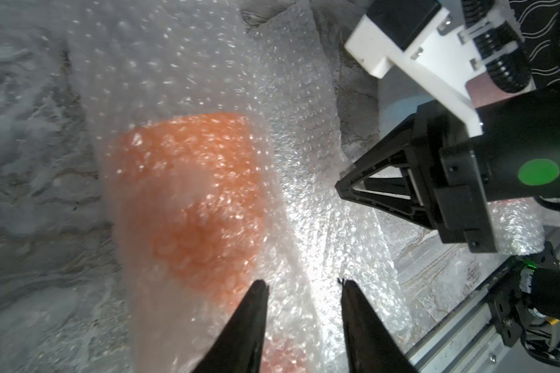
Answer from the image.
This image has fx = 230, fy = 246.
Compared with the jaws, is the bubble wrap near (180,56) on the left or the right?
Left.
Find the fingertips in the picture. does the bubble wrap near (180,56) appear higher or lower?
Higher.
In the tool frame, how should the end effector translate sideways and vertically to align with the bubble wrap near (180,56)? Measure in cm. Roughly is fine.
Left 11 cm, then up 8 cm.
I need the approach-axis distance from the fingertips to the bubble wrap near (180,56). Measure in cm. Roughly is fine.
Approx. 16 cm.
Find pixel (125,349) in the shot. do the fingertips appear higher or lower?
Higher.
